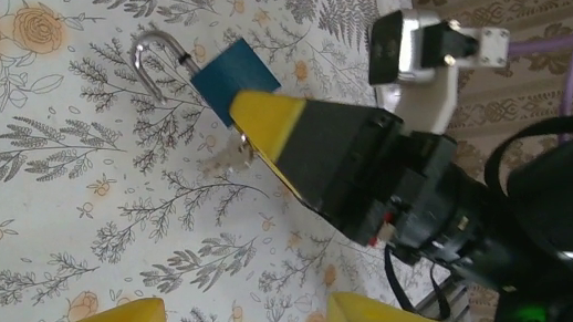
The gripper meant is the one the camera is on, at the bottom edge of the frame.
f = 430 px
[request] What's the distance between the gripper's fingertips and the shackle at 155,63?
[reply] 23.7 centimetres.
